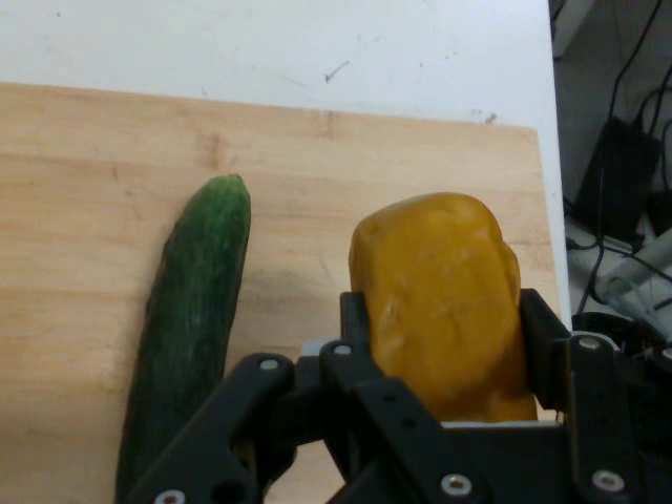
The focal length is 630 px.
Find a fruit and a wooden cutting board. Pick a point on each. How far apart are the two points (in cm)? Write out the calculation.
Fruit: at (441, 290), depth ~ 17.8 cm
Wooden cutting board: at (96, 168), depth ~ 33.9 cm
Gap across the image ~ 16.6 cm
Depth gap = 33.9 - 17.8 = 16.1 cm
Distance = sqrt(gap across the image**2 + depth gap**2) = sqrt(16.6**2 + 16.1**2) = 23.1 cm
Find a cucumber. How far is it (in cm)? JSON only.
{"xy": [193, 305], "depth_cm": 27.9}
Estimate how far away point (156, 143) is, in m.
0.350
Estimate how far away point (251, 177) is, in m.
0.349
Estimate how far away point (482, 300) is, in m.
0.178
